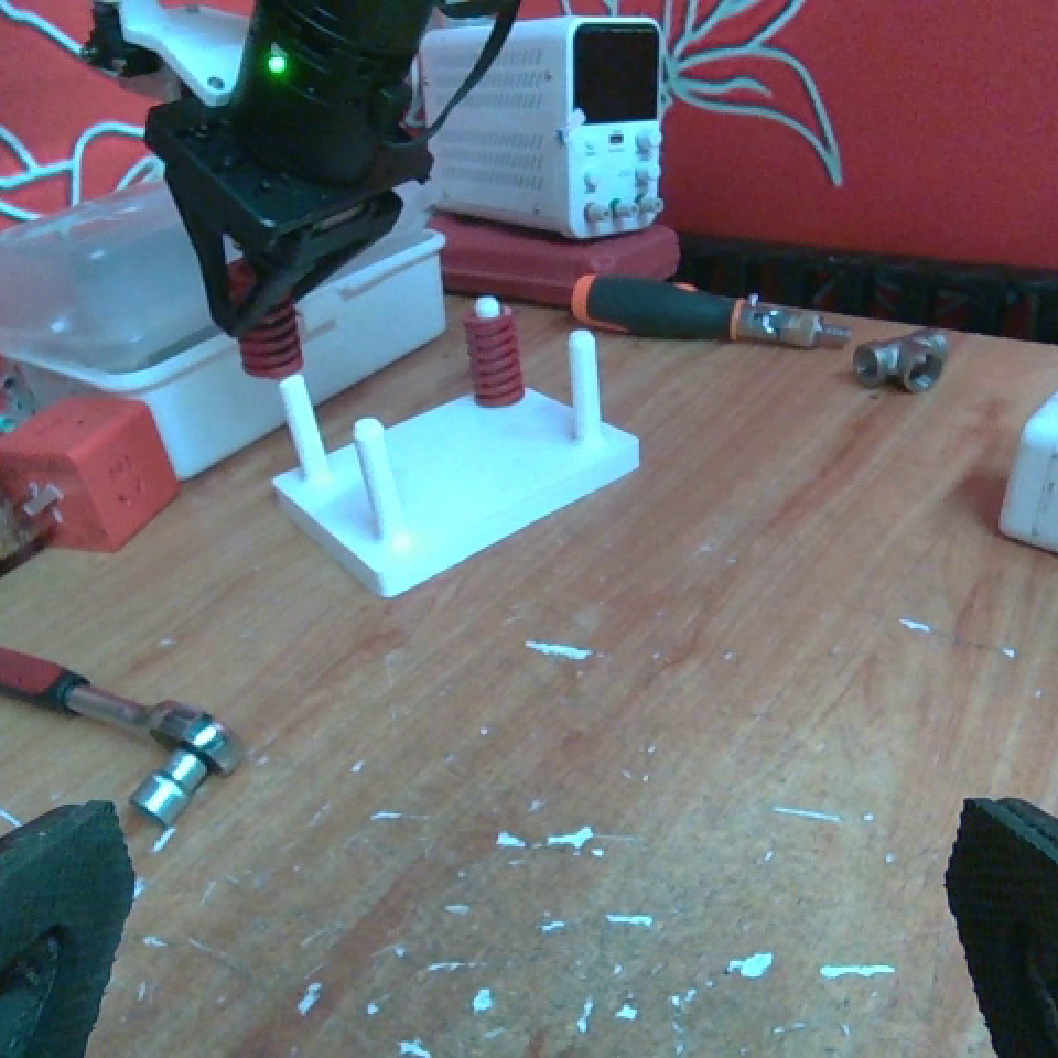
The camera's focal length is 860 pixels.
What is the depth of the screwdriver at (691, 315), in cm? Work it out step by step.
Physical size ≈ 18.2 cm
Endpoints: (574, 294), (843, 344)
Size in pixels = √((843 − 574)² + (344 − 294)²) = 274 px
Distance from the camera = focal length × physical size ÷ size in pixels = 860 × 18.2 ÷ 274 = 57.1 cm
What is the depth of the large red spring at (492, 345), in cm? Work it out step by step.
Physical size ≈ 6.0 cm
Endpoints: (486, 298), (501, 404)
Size in pixels = √((501 − 486)² + (404 − 298)²) = 107 px
Distance from the camera = focal length × physical size ÷ size in pixels = 860 × 6.0 ÷ 107 = 48.2 cm
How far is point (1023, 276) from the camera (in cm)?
58.2
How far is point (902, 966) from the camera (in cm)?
22.9
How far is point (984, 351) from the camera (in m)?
0.53
